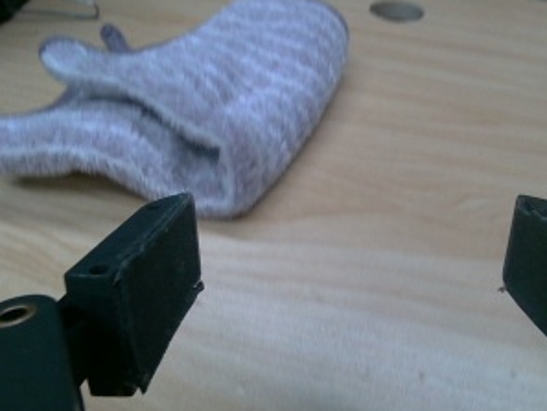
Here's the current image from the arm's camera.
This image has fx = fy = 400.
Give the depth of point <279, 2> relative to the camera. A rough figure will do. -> Around 26 cm.
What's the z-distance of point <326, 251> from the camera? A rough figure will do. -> Around 17 cm.
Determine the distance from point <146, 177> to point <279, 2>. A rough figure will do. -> Around 15 cm.
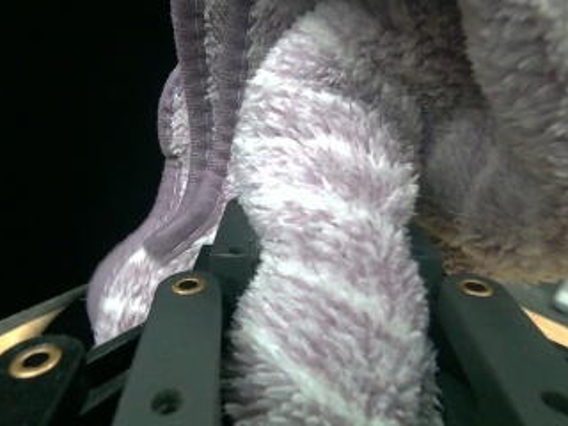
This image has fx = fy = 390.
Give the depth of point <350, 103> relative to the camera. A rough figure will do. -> Around 8 cm.
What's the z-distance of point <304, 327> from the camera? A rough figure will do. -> Around 6 cm.
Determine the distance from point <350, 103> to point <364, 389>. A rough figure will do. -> Around 6 cm.
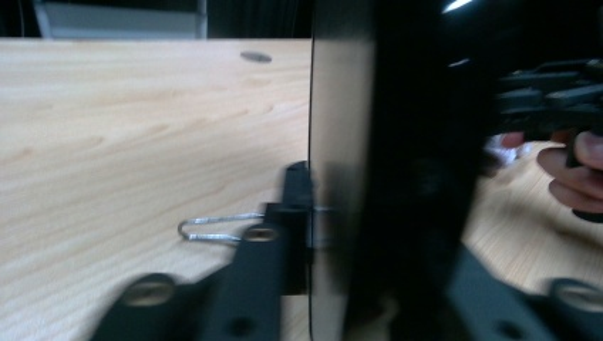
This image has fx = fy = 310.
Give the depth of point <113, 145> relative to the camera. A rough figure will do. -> Around 23 cm.
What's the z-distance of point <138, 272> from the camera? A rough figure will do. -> Around 15 cm.
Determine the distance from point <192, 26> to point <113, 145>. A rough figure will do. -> Around 177 cm.
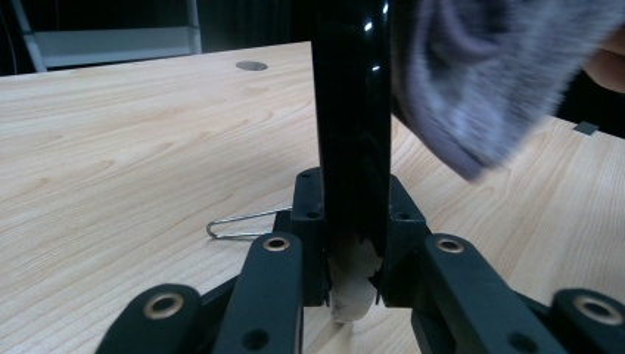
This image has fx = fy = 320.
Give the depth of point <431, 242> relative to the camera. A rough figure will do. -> Around 7 cm.
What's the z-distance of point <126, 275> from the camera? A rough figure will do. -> Around 17 cm.
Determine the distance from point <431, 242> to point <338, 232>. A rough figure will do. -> Around 2 cm.
